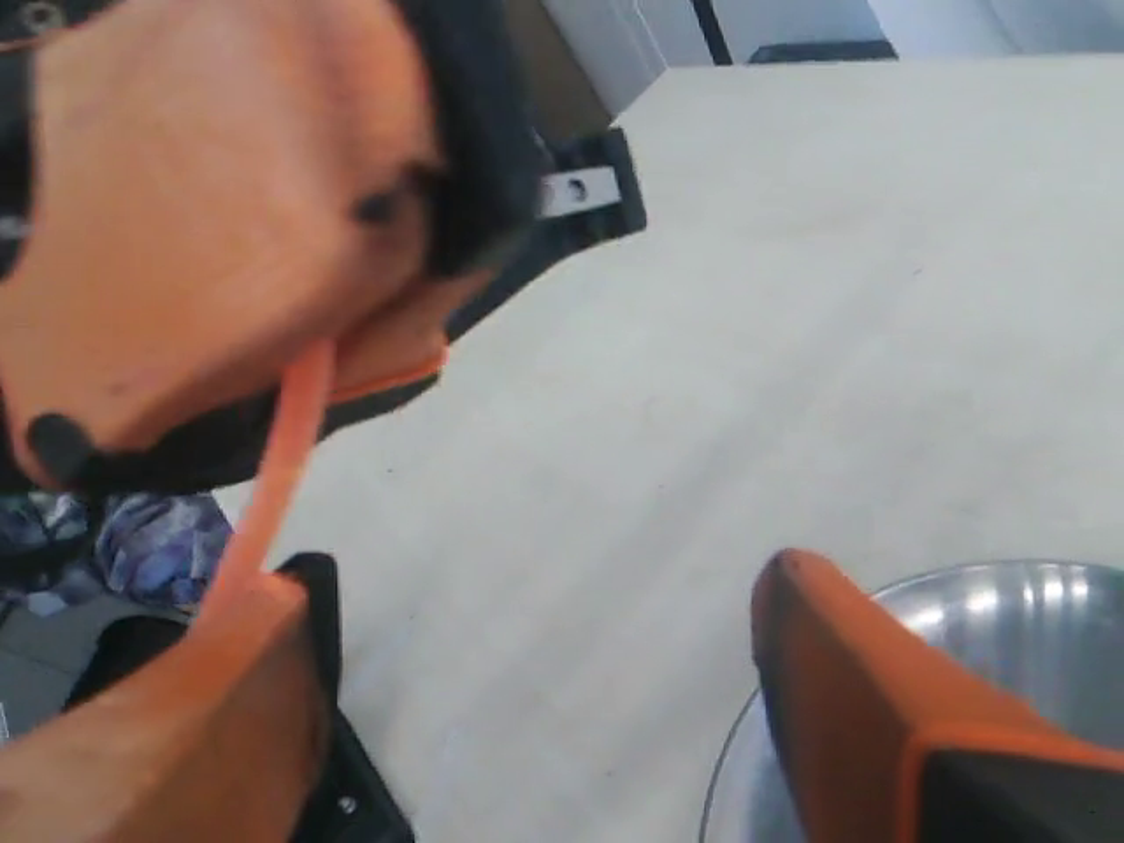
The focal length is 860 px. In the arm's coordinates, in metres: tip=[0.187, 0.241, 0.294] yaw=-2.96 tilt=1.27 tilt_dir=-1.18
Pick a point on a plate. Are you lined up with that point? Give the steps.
Plate: at (1021, 608)
Where the gripper would land if lowered straight down: below the picture
Gap right in the picture ≈ 0.056 m
Gap up in the picture ≈ 0.162 m
Picture right, in the arm's axes = (cos(yaw), sin(yaw)) = (cos(-2.96), sin(-2.96)) = (-0.984, -0.181)
Picture up, in the arm's axes = (-sin(yaw), cos(yaw)) = (0.181, -0.984)
Move = gap right * picture right + gap up * picture up = 0.056 * (-0.984, -0.181) + 0.162 * (0.181, -0.984) = (-0.026, -0.170) m
Goal = tip + move = (0.187, 0.241) + (-0.026, -0.170) = (0.161, 0.071) m
Length of the move = sqrt((-0.026)^2 + (-0.170)^2) = 0.172 m
Lined up (within 0.02 m)? 0.172 >= 0.02, so no
